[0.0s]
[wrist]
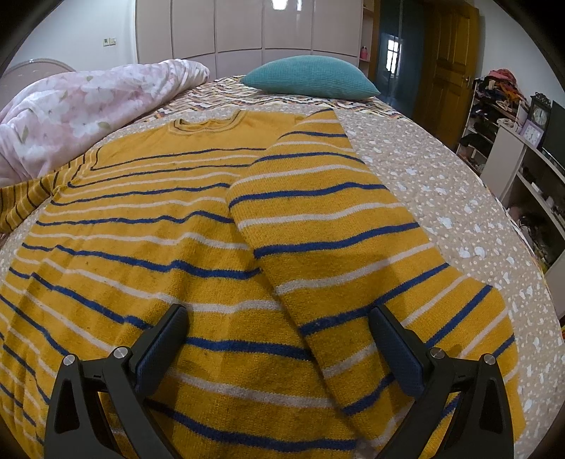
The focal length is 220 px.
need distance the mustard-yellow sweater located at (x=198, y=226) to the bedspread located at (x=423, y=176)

25.6 centimetres or so.

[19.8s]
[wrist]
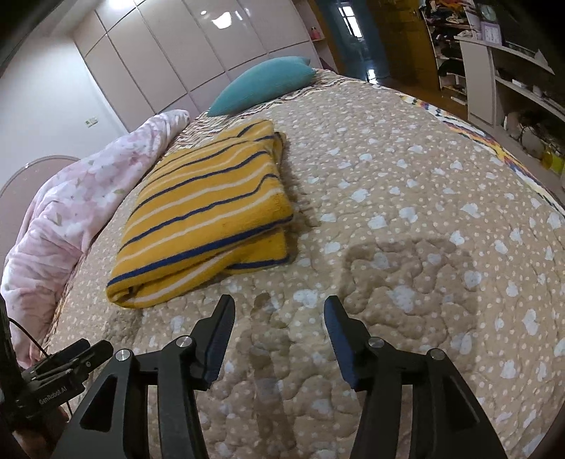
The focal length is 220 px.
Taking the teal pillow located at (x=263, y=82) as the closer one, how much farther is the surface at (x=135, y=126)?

by 114.6 centimetres

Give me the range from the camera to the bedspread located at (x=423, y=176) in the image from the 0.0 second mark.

Maybe 21.5 centimetres.

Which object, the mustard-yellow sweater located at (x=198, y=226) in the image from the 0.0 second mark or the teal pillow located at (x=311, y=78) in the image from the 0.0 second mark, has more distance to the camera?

The teal pillow, I'd say.

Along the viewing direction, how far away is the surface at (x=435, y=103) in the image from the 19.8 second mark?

I'd estimate 132.0 centimetres.

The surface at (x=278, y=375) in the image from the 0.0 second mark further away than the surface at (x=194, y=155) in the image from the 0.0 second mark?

nope

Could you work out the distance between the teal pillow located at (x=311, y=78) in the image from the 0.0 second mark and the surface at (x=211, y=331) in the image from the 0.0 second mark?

Roughly 66.8 centimetres.

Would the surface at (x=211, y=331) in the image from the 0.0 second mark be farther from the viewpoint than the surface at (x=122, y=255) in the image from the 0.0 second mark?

nope

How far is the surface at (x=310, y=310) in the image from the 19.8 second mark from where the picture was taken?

It's 12.6 centimetres away.

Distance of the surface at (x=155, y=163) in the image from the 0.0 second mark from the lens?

22.4 centimetres, roughly.

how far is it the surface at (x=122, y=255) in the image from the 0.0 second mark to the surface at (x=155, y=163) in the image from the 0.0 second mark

Around 15.0 centimetres, point to point.

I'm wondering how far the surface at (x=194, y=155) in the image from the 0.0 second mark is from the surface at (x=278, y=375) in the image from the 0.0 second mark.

Around 24.3 centimetres.

